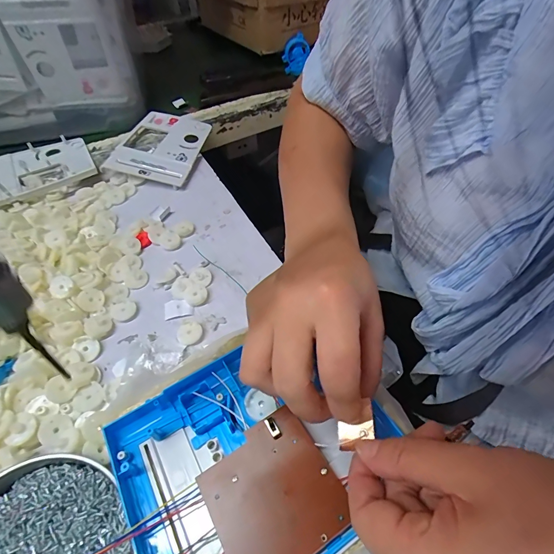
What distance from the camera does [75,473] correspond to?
0.232 m

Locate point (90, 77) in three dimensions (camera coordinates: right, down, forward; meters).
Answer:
(-0.288, -0.308, 0.518)

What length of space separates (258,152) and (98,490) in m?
0.884

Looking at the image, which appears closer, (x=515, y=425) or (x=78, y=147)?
(x=515, y=425)

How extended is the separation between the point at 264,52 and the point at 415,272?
23.38 inches

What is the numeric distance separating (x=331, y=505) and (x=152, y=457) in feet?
0.389

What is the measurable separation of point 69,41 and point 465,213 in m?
0.561

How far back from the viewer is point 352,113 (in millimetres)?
321

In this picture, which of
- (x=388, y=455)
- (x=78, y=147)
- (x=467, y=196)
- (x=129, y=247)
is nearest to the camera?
(x=388, y=455)

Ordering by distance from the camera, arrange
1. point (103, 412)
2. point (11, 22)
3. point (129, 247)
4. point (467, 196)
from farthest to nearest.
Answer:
point (11, 22) > point (129, 247) > point (103, 412) > point (467, 196)

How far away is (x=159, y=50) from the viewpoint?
0.783 m

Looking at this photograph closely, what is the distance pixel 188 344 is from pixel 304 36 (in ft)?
2.130

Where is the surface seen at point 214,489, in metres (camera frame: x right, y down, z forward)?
(-0.038, 0.128, 0.202)

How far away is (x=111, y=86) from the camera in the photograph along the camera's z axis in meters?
0.531

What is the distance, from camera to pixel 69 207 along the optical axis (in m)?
0.435

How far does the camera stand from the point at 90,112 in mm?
553

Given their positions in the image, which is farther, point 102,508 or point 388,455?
point 102,508

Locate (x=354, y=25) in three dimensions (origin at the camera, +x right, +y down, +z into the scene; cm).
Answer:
(5.9, -19.4, 26.2)

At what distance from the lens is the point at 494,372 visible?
207 millimetres

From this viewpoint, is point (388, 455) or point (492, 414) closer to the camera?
point (388, 455)

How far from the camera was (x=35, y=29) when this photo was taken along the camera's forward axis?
44.1 cm

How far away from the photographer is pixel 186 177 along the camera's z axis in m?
0.462

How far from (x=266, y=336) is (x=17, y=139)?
0.607m
